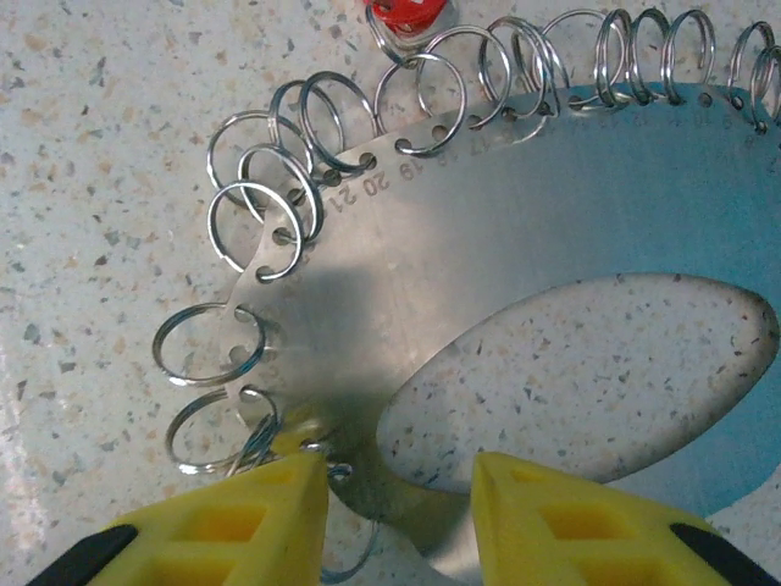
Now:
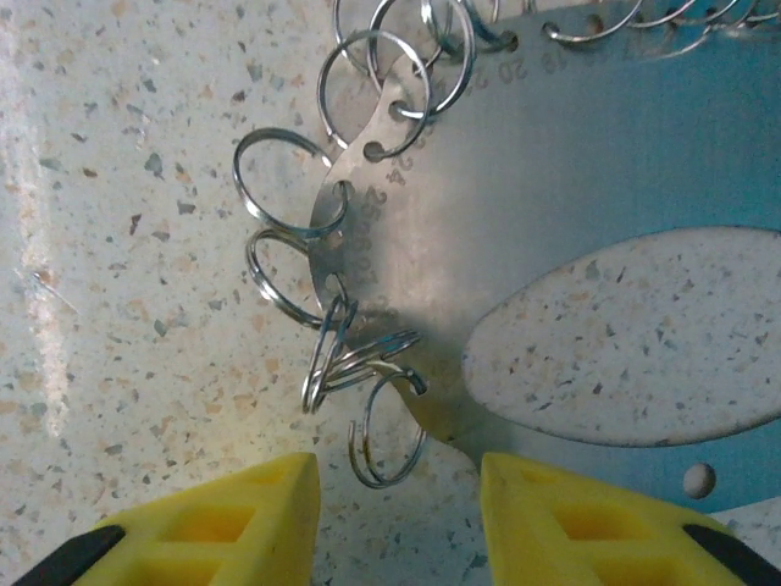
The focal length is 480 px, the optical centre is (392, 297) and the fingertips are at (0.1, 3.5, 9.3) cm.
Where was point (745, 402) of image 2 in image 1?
[622, 437]
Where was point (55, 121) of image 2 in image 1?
out of view
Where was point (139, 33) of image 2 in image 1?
[3, 225]
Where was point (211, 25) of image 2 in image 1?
[67, 205]
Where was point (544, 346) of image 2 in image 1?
[421, 424]
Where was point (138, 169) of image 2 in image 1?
[17, 340]
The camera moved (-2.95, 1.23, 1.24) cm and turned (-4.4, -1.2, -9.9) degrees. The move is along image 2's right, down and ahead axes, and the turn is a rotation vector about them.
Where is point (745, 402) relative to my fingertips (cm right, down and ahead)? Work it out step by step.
Same point in image 1: (622, 437)
Lens distortion: small
Corrected for the turn = (622, 437) rotated by (4.4, 1.2, 9.9) degrees = (605, 437)
Parallax in x = 605 − 745 = -140 px
Pixels from centre = 605 − 392 = 213 px
Depth = (focal length × move right − pixels from centre × move ahead) ÷ parallax = (480 × (-2.95) − 213 × 1.24) ÷ (-140) = (-1416 − 264.12) ÷ (-140) = -1680.12 ÷ (-140) = 12.0 cm
Right of the camera ≈ 9.0 cm
Down from the camera ≈ 2.6 cm
Offset = (right, down, depth) − fingertips = (9.0, 2.6, 12.0) − (0.1, 3.5, 9.3) = (8.9, -0.9, 2.7) cm
Is that point where the fingertips would close? no
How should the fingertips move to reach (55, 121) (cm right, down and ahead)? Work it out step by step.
Same point in image 1: out of view, so can't triangulate
Depth by eye ≈ 8.8 cm
Right of the camera ≈ -6.3 cm
Down from the camera ≈ -3.3 cm
Offset = (right, down, depth) − fingertips = (-6.3, -3.3, 8.8) − (0.1, 3.5, 9.3) = (-6.4, -6.8, -0.5) cm
Is that point where the fingertips would close? no
